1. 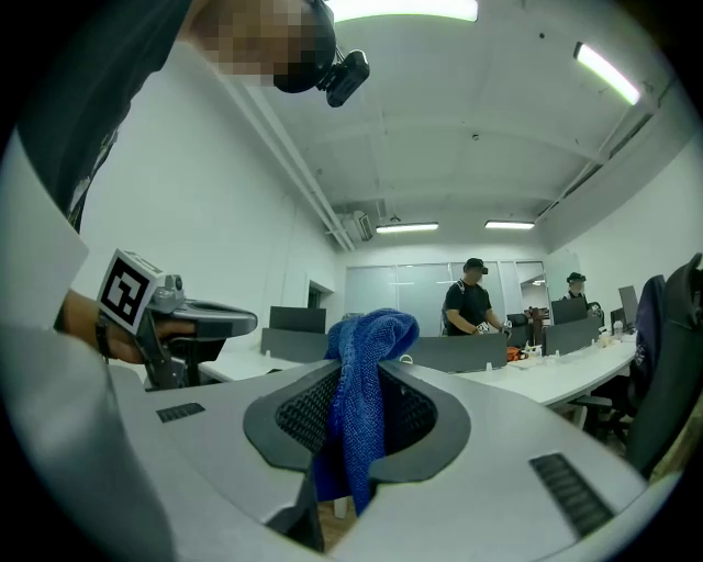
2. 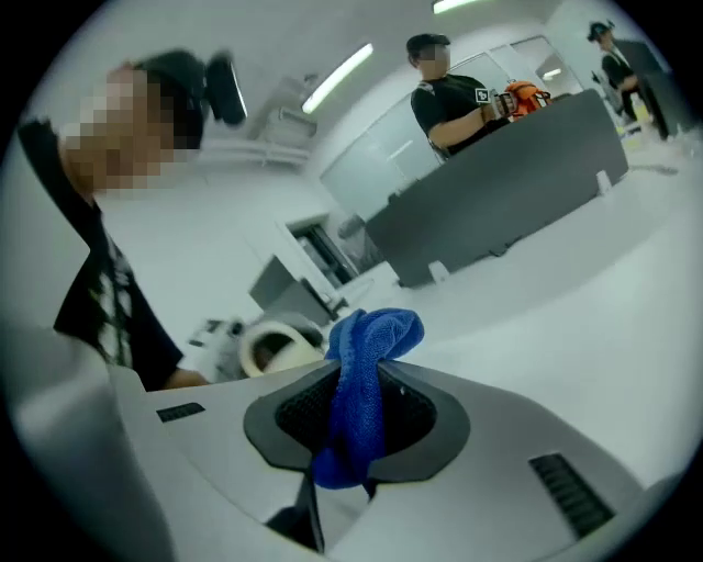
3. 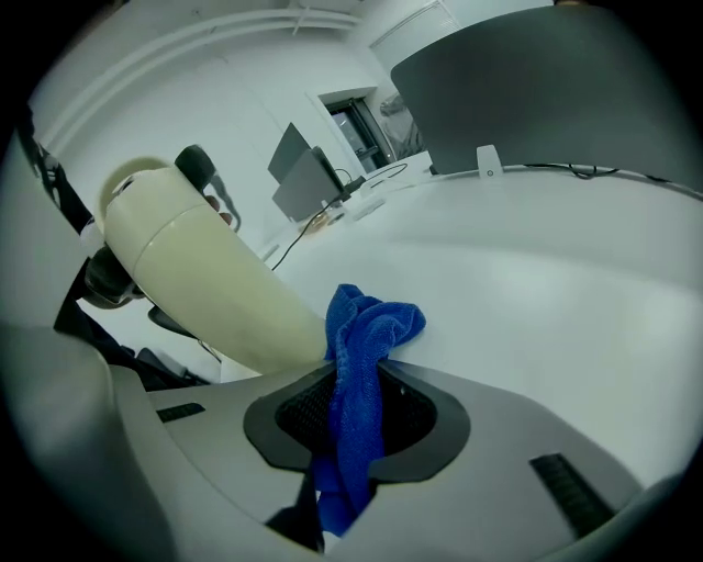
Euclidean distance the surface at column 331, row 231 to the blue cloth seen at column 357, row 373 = 1.4 feet
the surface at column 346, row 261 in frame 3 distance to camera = 0.9 feet
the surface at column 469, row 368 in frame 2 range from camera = 0.6 feet
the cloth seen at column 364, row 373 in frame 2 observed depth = 0.3 feet
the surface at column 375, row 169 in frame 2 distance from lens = 7.2 feet
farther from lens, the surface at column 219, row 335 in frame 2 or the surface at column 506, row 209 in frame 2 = the surface at column 506, row 209 in frame 2
